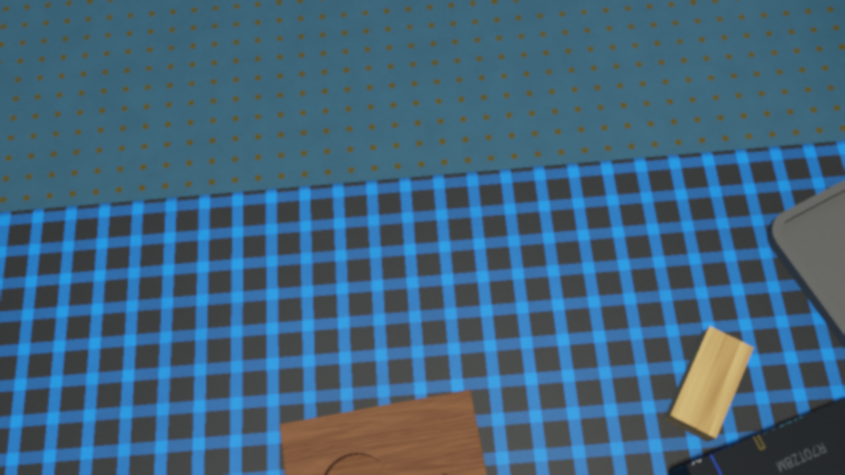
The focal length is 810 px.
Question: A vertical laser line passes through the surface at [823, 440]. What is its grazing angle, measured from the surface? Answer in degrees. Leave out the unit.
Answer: 77

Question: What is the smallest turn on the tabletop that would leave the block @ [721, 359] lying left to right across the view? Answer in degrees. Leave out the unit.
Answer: 61

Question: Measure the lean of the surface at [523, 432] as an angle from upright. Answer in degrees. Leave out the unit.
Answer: 90

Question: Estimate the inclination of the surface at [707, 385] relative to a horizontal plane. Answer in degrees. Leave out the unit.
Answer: 0

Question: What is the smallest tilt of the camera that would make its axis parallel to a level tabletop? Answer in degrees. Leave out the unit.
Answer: 69

